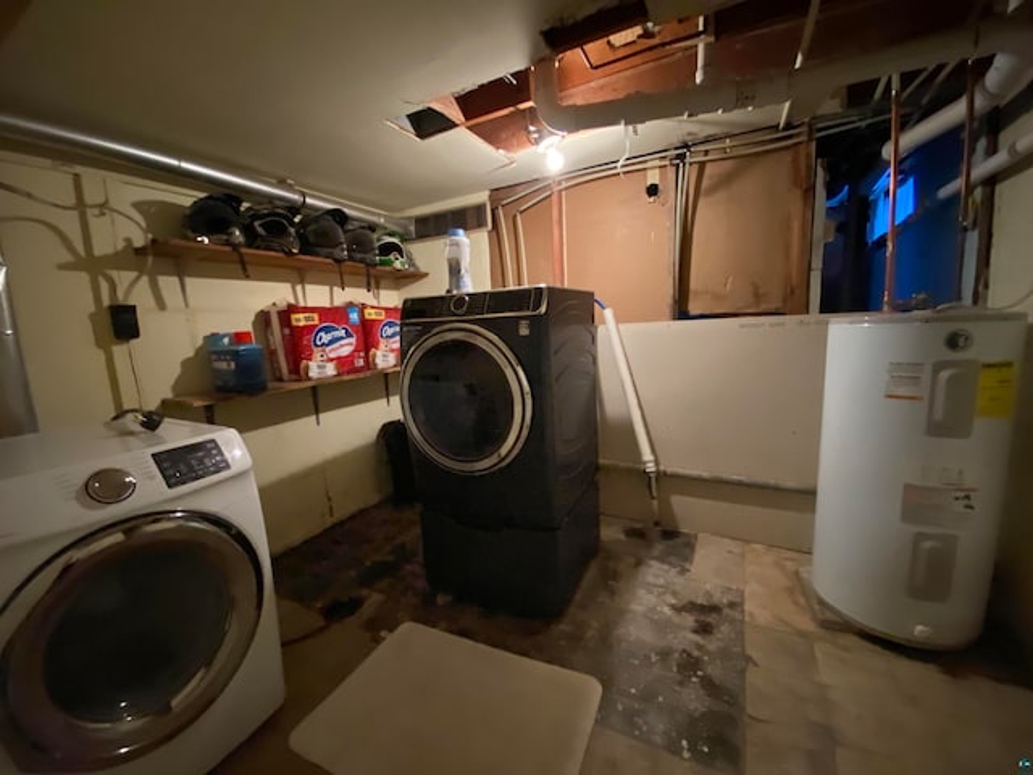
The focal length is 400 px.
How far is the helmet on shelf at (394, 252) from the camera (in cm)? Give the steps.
Edges: (392, 235), (393, 267)
Real size ≈ 21.2 cm
Size in the image = sqrt((393 - 392)^2 + (267 - 235)^2) = 32 px
Distance from the camera = focal length * real size / size in the image = 400 * 21.2 / 32 = 265.0 cm
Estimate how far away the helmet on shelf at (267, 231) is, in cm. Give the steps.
Edges: (242, 231), (297, 231)
Real size ≈ 26.4 cm
Size in the image = 297 - 242 = 55 px
Distance from the camera = focal length * real size / size in the image = 400 * 26.4 / 55 = 192.0 cm
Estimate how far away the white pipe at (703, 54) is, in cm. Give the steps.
Edges: (706, 16), (698, 85)
Real size ≈ 23.6 cm
Size in the image = sqrt((706 - 698)^2 + (85 - 16)^2) = 69 px
Distance from the camera = focal length * real size / size in the image = 400 * 23.6 / 69 = 136.8 cm
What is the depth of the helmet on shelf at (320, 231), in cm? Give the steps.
Edges: (336, 208), (336, 261)
Real size ≈ 28.1 cm
Size in the image = 261 - 208 = 53 px
Distance from the camera = focal length * real size / size in the image = 400 * 28.1 / 53 = 212.1 cm
